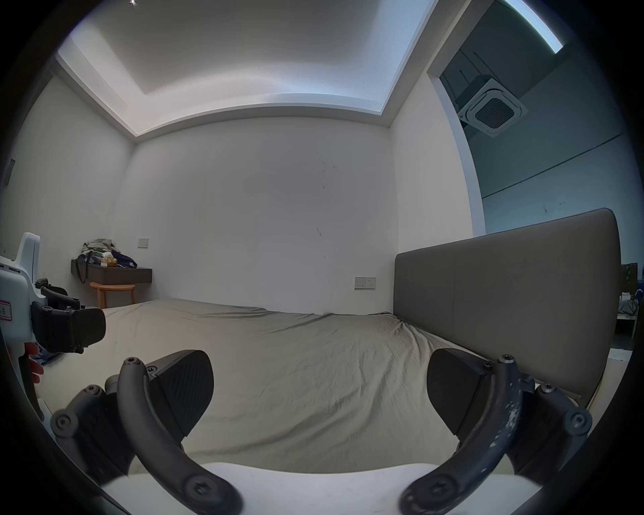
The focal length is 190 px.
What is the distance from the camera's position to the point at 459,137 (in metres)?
0.77

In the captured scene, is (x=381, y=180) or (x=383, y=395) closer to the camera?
(x=383, y=395)

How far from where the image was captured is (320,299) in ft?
4.88

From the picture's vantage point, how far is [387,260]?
1543 millimetres

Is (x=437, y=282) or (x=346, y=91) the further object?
(x=346, y=91)

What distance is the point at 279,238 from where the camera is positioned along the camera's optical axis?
4.908ft

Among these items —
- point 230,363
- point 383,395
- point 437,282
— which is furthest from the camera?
point 437,282

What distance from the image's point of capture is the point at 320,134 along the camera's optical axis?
1.59 m

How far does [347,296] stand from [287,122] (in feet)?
5.75

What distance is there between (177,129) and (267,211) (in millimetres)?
1685

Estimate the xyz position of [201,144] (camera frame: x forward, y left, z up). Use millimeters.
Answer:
(1498, 1272, 1198)

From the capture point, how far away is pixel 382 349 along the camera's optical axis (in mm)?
769

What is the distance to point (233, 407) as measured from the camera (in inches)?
13.09

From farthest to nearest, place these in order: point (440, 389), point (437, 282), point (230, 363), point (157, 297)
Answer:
point (157, 297), point (437, 282), point (230, 363), point (440, 389)

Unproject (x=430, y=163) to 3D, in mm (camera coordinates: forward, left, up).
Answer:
(1044, -724, 638)

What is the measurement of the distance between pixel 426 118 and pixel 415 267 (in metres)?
1.09

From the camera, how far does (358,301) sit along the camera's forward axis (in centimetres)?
150.6

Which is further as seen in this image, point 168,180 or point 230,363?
point 168,180

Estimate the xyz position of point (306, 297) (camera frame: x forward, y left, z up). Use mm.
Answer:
(1481, 126, -315)

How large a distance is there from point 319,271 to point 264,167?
103.4 cm

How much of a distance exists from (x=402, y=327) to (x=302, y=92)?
91.85 inches

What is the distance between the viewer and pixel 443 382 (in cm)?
6.7

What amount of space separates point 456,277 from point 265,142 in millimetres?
1842
